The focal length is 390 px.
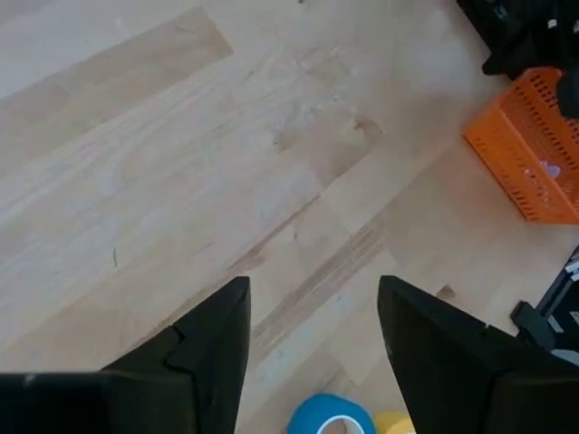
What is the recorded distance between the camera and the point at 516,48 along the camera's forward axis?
1.217ft

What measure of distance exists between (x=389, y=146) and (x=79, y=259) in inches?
11.11

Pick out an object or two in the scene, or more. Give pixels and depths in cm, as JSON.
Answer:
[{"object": "blue roll", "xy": [329, 415], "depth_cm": 27.5}]

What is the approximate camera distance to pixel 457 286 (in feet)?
1.227

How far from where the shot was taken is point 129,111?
0.289 meters

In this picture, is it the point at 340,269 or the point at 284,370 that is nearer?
the point at 284,370

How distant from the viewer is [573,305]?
22.86 inches

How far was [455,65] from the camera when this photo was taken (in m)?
0.438

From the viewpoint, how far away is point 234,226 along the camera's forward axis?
30.2cm

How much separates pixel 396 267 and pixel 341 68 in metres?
0.194

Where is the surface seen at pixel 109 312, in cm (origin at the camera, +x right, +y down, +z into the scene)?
(-12.1, 6.4, 25.6)

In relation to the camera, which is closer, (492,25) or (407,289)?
(407,289)

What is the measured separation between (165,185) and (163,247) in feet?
0.154

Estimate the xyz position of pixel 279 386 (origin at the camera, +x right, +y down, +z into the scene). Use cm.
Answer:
(-0.8, 12.7, 29.0)

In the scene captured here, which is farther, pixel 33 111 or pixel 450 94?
pixel 450 94

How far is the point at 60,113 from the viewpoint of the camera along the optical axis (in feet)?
0.884

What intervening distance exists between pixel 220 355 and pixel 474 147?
16.40 inches

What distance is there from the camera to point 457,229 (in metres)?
0.389
